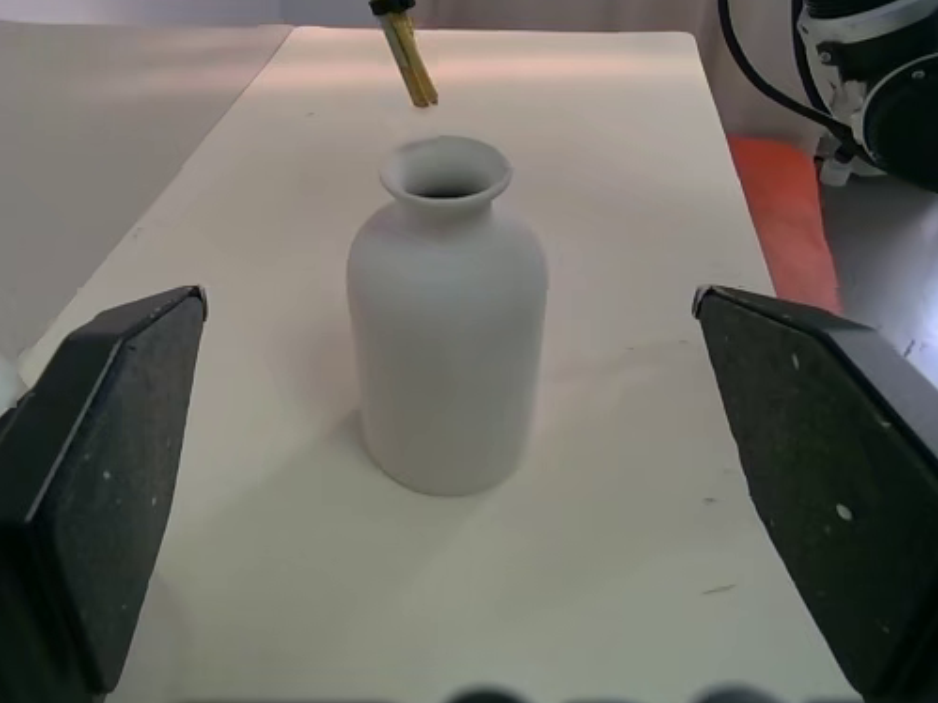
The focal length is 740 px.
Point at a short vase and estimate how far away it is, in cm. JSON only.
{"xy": [446, 316], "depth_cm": 25.6}
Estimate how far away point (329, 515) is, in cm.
30.7
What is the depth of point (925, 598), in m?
0.061
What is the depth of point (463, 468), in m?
0.300
